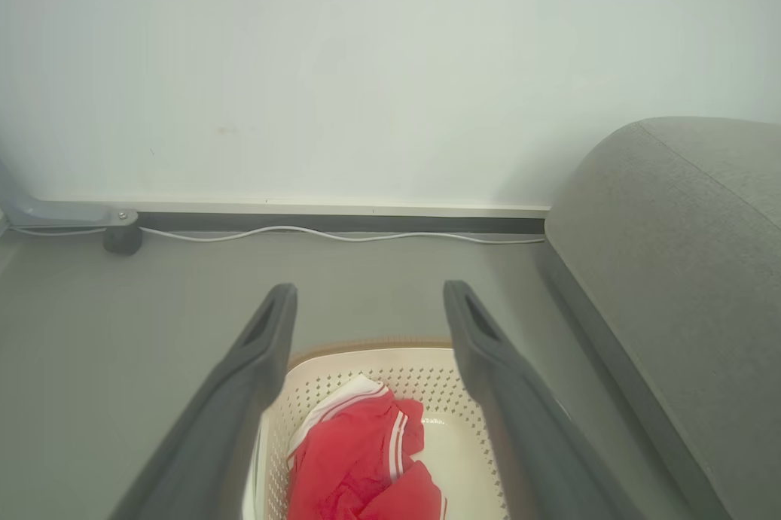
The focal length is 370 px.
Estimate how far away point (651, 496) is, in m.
0.482
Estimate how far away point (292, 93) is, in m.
0.591
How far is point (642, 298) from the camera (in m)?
0.479
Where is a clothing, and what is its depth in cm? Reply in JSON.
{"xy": [355, 467], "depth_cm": 43.3}
